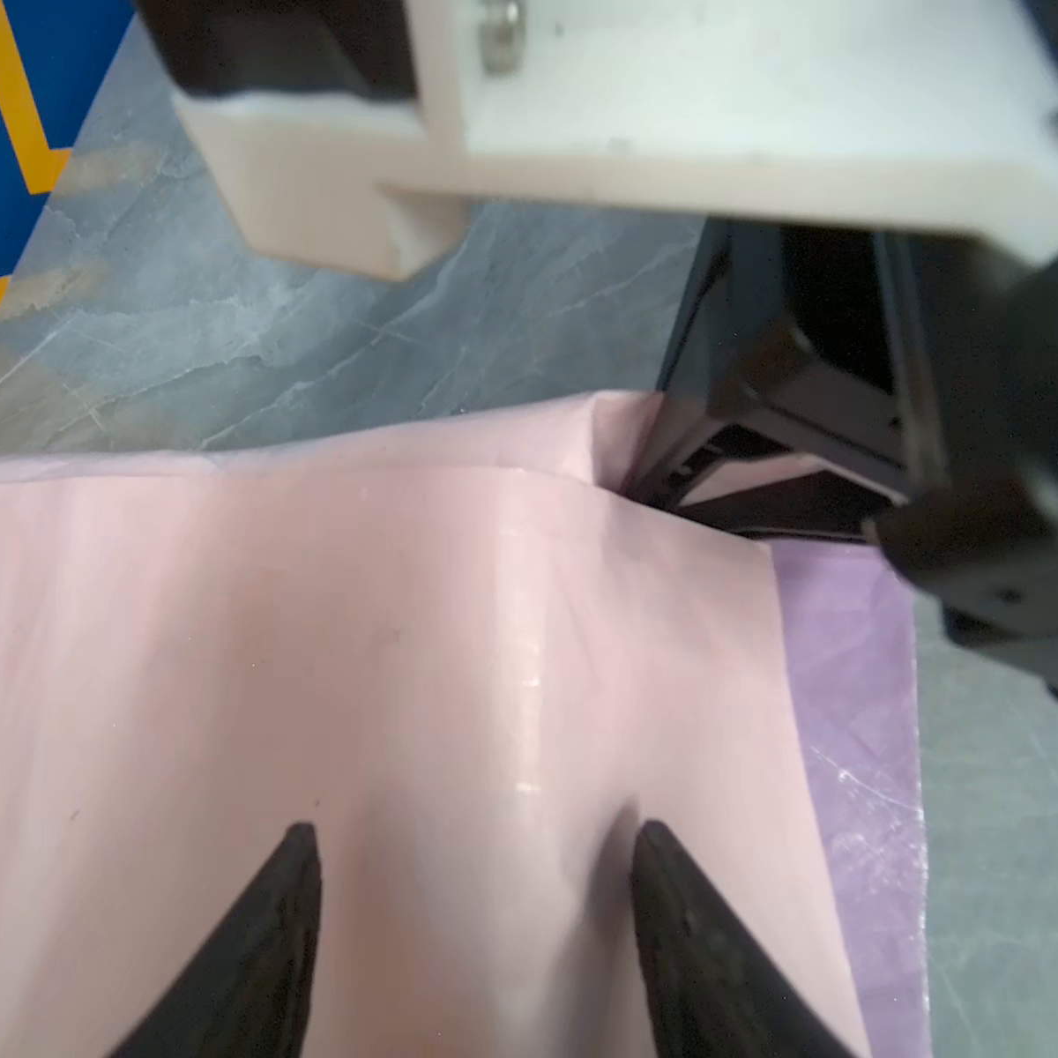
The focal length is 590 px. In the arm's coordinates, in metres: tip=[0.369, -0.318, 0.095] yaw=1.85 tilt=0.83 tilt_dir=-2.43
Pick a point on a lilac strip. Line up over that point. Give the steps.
Lilac strip: at (853, 733)
Going straight down, the gripper lands at: (473, 863)
Gap right in the picture ≈ 0.065 m
Gap up in the picture ≈ 0.016 m
Picture right, in the arm's axes = (cos(yaw), sin(yaw)) = (cos(1.85), sin(1.85)) = (-0.276, 0.961)
Picture up, in the arm's axes = (-sin(yaw), cos(yaw)) = (-0.961, -0.276)
Move = gap right × picture right + gap up × picture up = 0.065 × (-0.276, 0.961) + 0.016 × (-0.961, -0.276) = (-0.033, 0.058) m
New position = tip + move = (0.369, -0.318) + (-0.033, 0.058) = (0.336, -0.260) m
Length of the move = √((-0.033)² + 0.058²) = 0.067 m
Lined up to begin with (within 0.02 m)? 0.067 ≥ 0.02, so no
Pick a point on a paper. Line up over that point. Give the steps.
Paper: at (249, 659)
Going straight down, the gripper lands at: (473, 863)
Gap right in the picture ≈ -0.053 m
Gap up in the picture ≈ 0.032 m
Picture right, in the arm's axes = (cos(yaw), sin(yaw)) = (cos(1.85), sin(1.85)) = (-0.276, 0.961)
Picture up, in the arm's axes = (-sin(yaw), cos(yaw)) = (-0.961, -0.276)
Move = gap right × picture right + gap up × picture up = -0.053 × (-0.276, 0.961) + 0.032 × (-0.961, -0.276) = (-0.016, -0.060) m
New position = tip + move = (0.369, -0.318) + (-0.016, -0.060) = (0.353, -0.378) m
Length of the move = √((-0.016)² + (-0.060)²) = 0.062 m
Lined up to begin with (within 0.02 m)? 0.062 ≥ 0.02, so no
